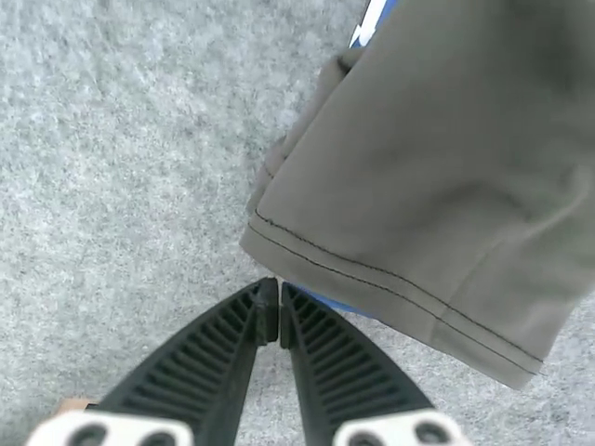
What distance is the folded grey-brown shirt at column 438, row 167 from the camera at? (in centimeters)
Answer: Approximately 17.9 centimeters.
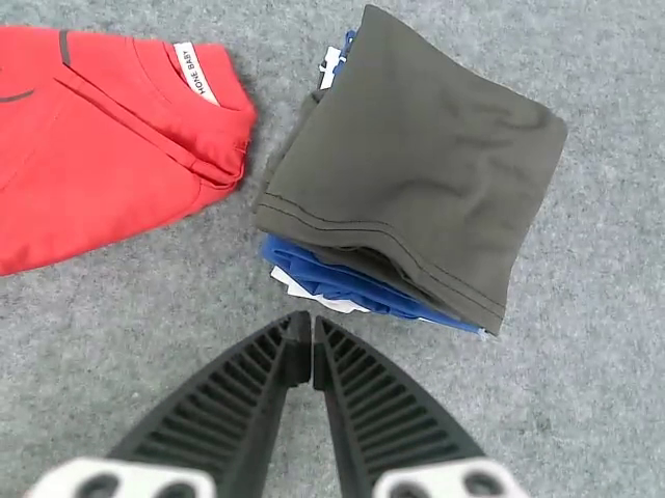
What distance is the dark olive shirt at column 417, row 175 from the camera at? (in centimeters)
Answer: Approximately 28.6 centimeters.
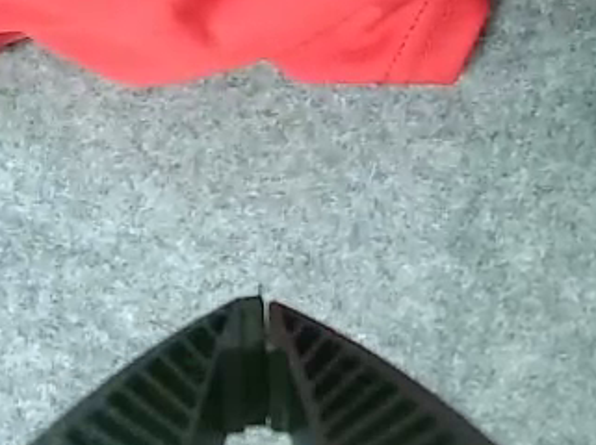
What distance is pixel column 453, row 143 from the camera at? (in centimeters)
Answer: Approximately 22.8 centimeters.
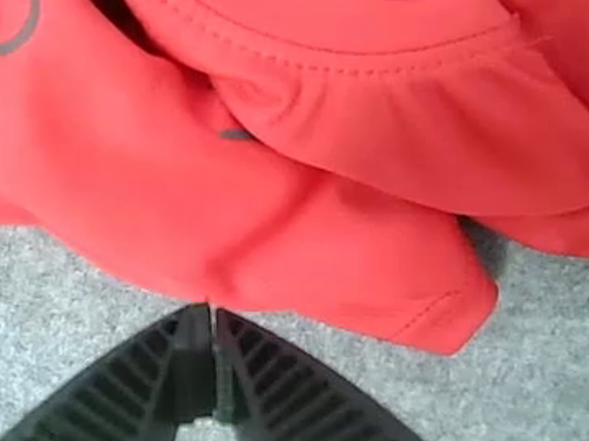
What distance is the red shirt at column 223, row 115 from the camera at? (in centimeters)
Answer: Approximately 16.4 centimeters.
